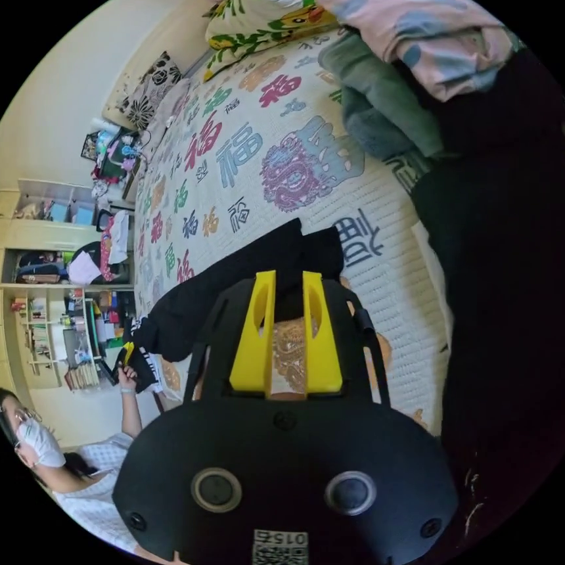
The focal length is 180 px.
The distance from the camera to the spot at column 200, row 271 is 43.9 cm.
The distance from the camera to the spot at column 200, row 268 is 44.0 cm.
In this image, the depth of the spot at column 431, row 225 is roughly 15.0 cm.
Going straight from the spot at column 410, row 132 to the spot at column 200, row 271 covers 48.6 cm.
As the crow flies, the spot at column 431, row 225 to the spot at column 370, row 160 is 13.8 cm.
